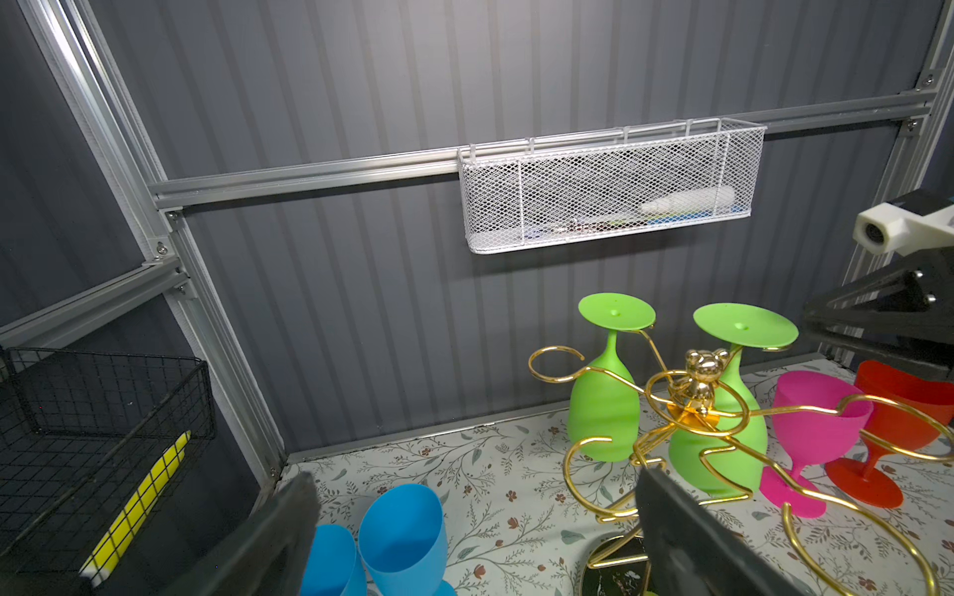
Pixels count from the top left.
Q: Question for the scene: gripper goes 80 millimeters ahead in its facing direction — is the blue cup at pixel 402,535 still beyond it? Yes or no?
A: yes
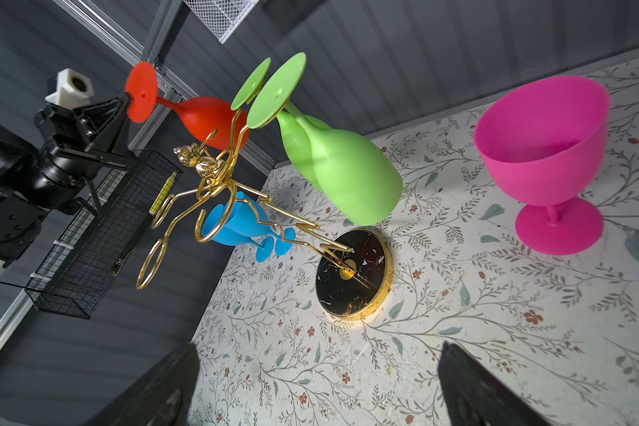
Q: Question for the scene: gripper goes 350 millimeters ahead in its facing direction — is the pink plastic goblet at pixel 542,131 still beyond it? Yes or no?
A: no
